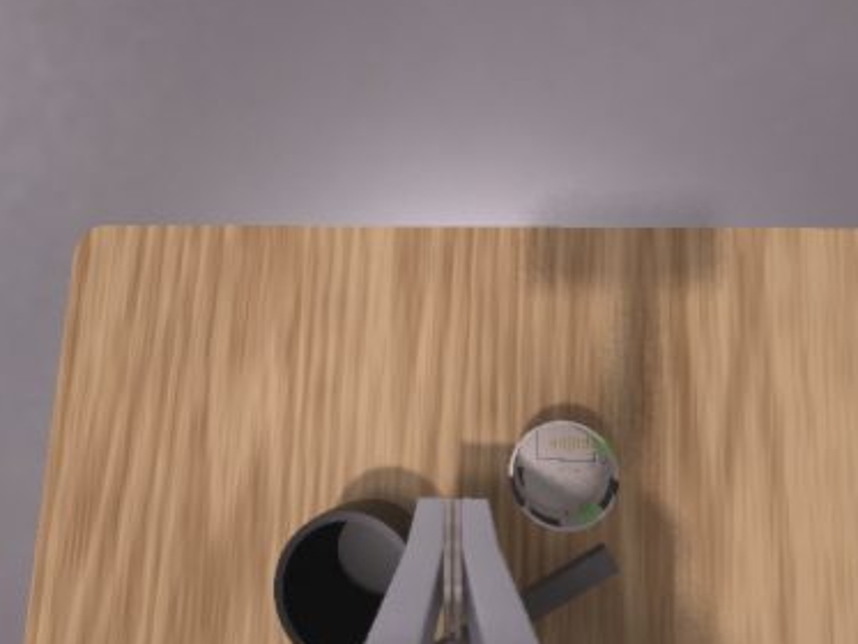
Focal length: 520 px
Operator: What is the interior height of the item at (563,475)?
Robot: About 0.8 inches
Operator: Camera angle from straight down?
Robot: About 11 deg
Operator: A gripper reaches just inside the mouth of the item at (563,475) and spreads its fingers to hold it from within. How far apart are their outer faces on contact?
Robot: About 1.4 inches
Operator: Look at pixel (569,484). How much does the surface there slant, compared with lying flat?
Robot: About 0 deg
